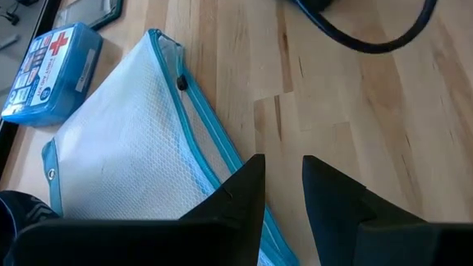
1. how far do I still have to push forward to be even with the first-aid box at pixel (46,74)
approx. 11.7 inches
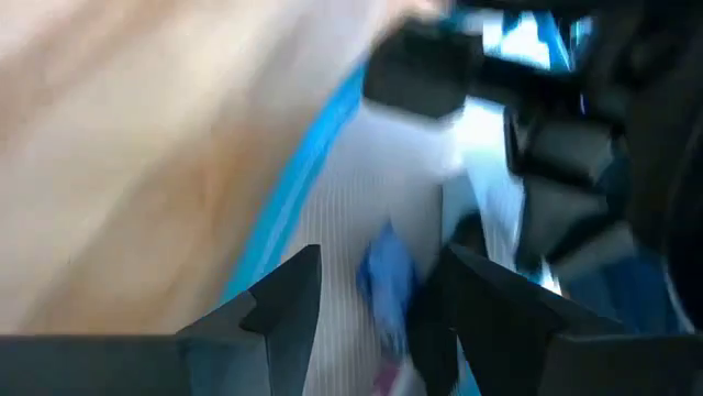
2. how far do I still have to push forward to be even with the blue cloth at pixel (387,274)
approx. 1.8 inches
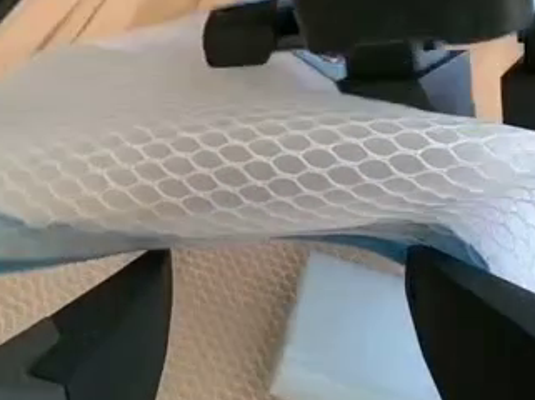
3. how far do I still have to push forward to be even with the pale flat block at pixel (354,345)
approx. 2.0 inches
